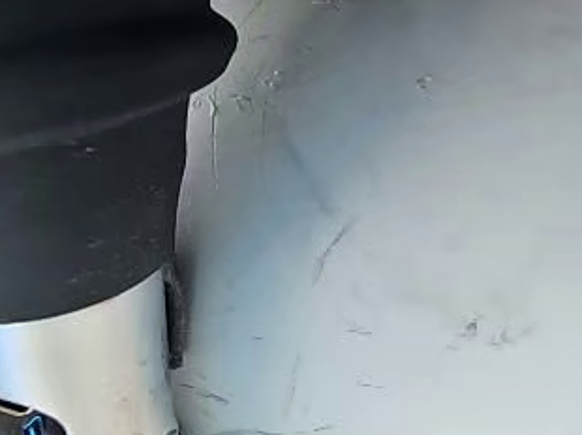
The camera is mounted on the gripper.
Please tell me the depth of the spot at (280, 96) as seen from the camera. The distance between the lens and the spot at (280, 96) is 7.6 cm.
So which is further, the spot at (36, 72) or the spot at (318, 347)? Measured from the camera, the farther of the spot at (36, 72) and the spot at (318, 347) is the spot at (318, 347).
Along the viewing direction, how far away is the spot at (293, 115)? The estimated depth of the spot at (293, 115) from the camera is 7.5 cm.
